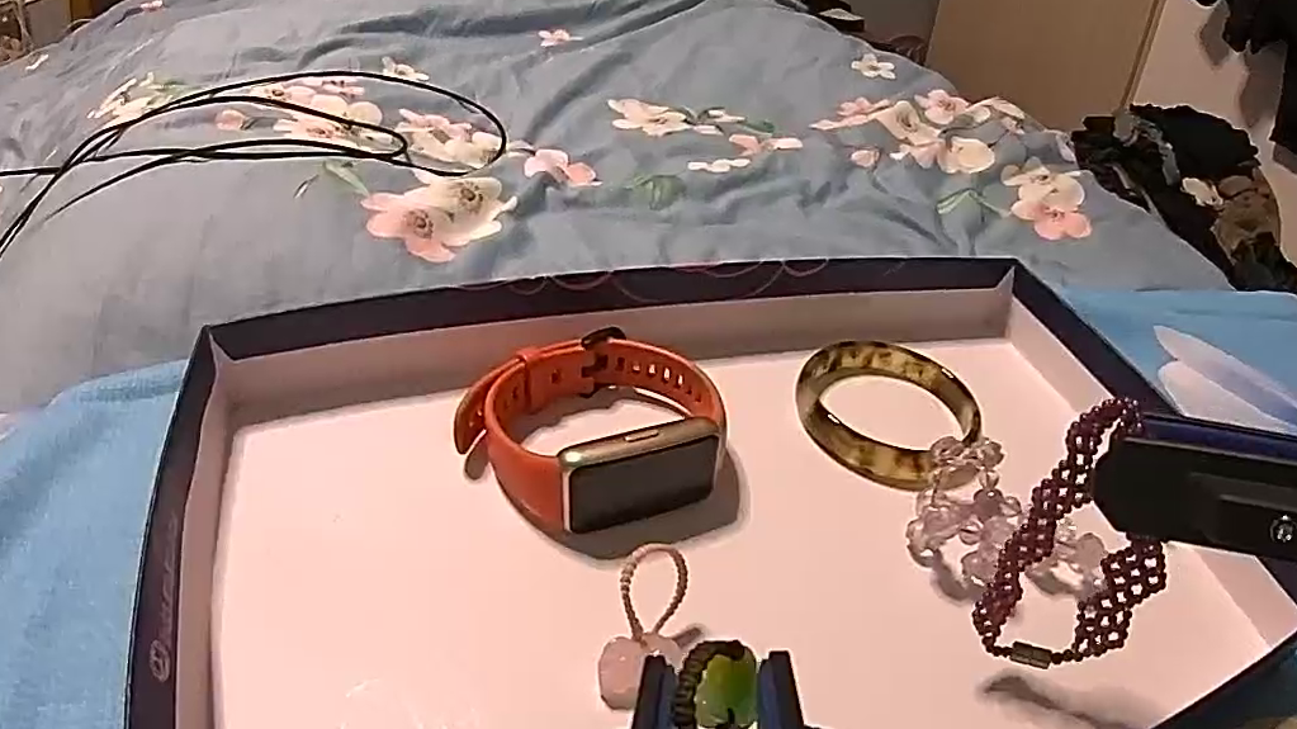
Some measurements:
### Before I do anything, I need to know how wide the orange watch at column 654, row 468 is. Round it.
7 centimetres.

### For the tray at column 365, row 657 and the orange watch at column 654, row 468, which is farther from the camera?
The orange watch.

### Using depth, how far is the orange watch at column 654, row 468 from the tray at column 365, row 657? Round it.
8 centimetres.

